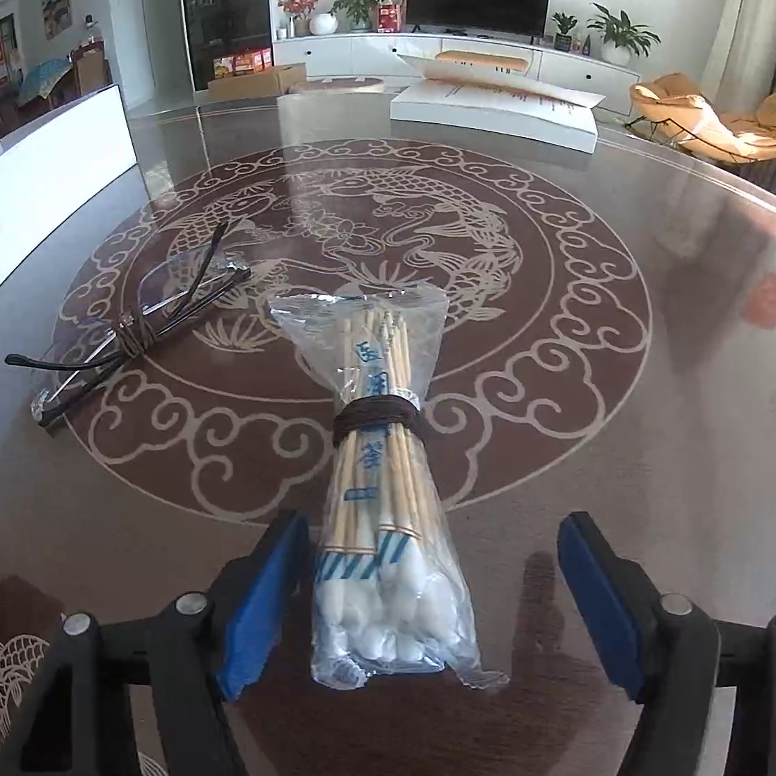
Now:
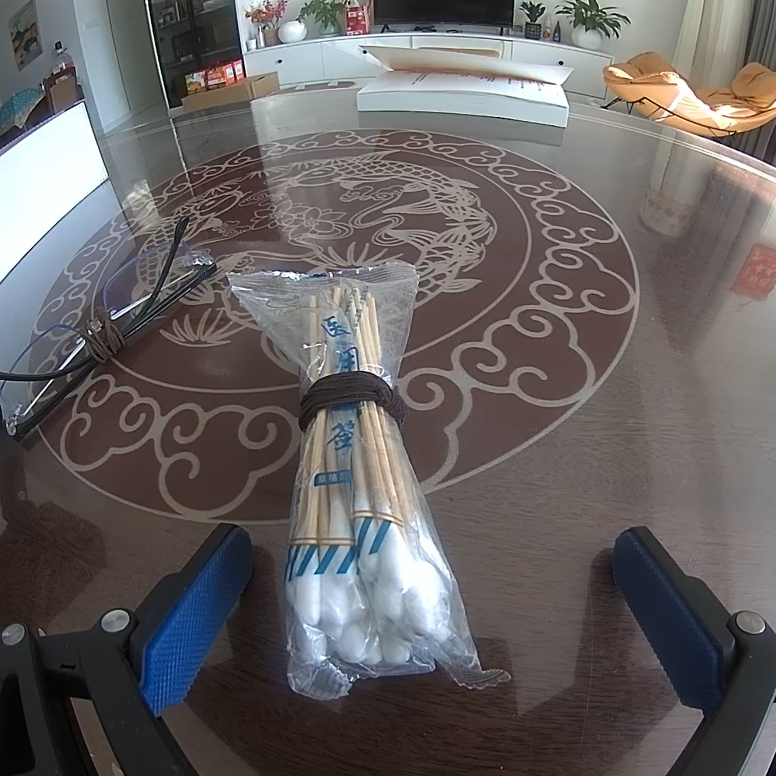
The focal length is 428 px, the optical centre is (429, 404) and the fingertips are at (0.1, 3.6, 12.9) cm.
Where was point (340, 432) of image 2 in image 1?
[369, 452]
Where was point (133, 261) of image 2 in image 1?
[164, 255]
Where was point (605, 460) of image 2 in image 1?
[610, 492]
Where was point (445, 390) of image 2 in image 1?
[467, 416]
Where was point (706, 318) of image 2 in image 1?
[712, 359]
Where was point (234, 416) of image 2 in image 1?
[268, 424]
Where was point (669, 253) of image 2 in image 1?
[681, 291]
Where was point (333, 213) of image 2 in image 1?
[366, 227]
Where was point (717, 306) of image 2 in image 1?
[723, 348]
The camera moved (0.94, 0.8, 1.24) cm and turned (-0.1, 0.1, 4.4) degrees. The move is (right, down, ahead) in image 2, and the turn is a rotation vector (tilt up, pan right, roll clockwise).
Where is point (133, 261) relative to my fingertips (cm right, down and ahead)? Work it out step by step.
Match in image 1: (164, 255)
Lens distortion: too large to triangulate
Depth ≈ 21.2 cm
Right of the camera ≈ -18.7 cm
Down from the camera ≈ -9.1 cm
From the fingertips = (right, down, depth) - fingertips = (-18.7, -9.1, 21.2) - (0.1, 3.6, 12.9) = (-18.8, -12.7, 8.3) cm
Between the fingers? no
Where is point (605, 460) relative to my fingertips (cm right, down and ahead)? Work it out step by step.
Match in image 1: (610, 492)
Lens distortion: too large to triangulate
Depth ≈ 13.6 cm
Right of the camera ≈ 6.0 cm
Down from the camera ≈ 1.9 cm
From the fingertips = (right, down, depth) - fingertips = (6.0, 1.9, 13.6) - (0.1, 3.6, 12.9) = (5.9, -1.7, 0.7) cm
Between the fingers? no
